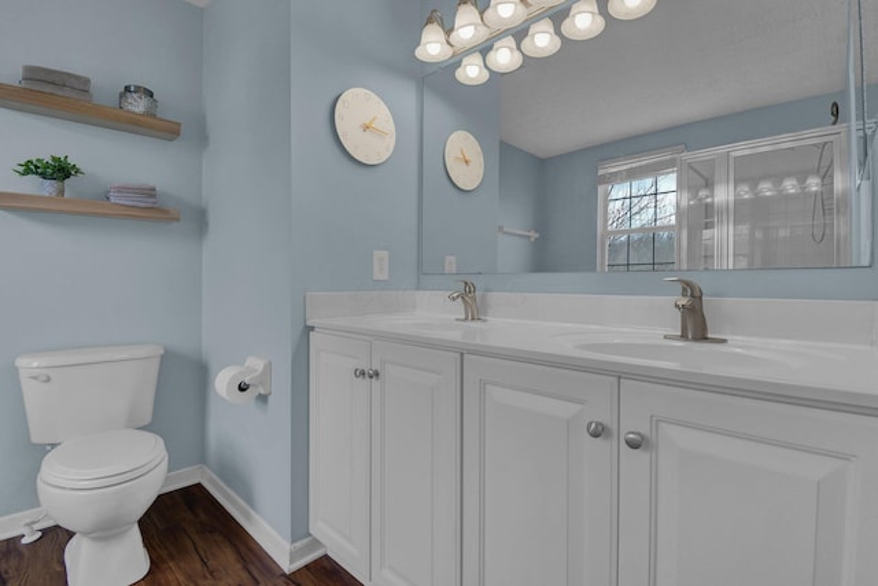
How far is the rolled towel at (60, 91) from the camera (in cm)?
164.8
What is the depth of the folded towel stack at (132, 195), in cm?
184.8
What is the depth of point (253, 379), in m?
1.599
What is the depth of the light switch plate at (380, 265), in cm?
177.1
